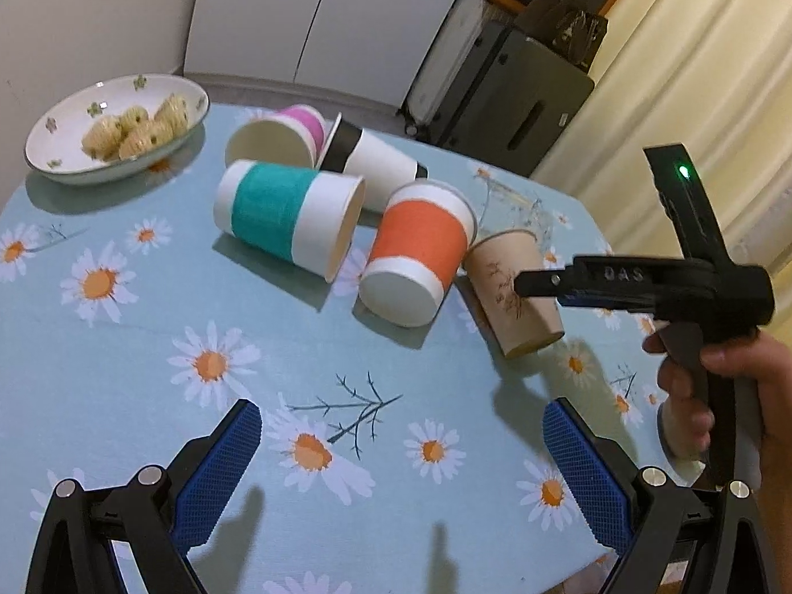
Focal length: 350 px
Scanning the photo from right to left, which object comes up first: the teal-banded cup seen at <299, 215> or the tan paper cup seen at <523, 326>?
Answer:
the tan paper cup
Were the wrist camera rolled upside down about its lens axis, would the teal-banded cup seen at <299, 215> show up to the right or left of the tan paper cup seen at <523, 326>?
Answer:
right
